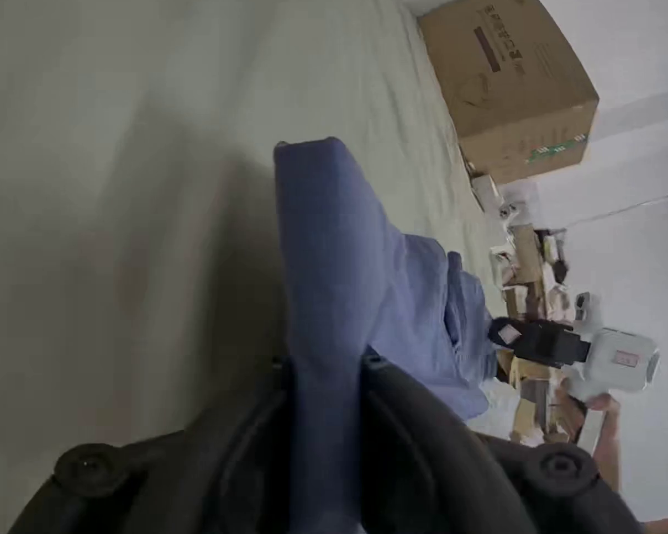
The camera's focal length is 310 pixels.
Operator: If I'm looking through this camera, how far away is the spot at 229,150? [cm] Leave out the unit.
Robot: 12.7
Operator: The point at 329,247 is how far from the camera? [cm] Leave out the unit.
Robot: 10.0
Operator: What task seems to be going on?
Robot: A gripper seems to be handling or folding a piece of blue cloth.
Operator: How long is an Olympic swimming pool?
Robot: 50 metres
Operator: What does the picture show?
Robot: A black gripper holds a piece of blue-purple fabric over a pale sheet, with a cardboard box, assorted clutter and another gripper-like device in the background.
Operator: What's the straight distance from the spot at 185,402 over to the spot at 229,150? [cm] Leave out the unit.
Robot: 10.4
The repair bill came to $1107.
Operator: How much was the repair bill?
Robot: The repair bill was $1107.
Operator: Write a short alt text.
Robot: Black gripper jaws pinching blue fabric above a pale, wrinkled sheet.
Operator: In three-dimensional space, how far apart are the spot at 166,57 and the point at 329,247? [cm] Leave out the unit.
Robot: 10.5
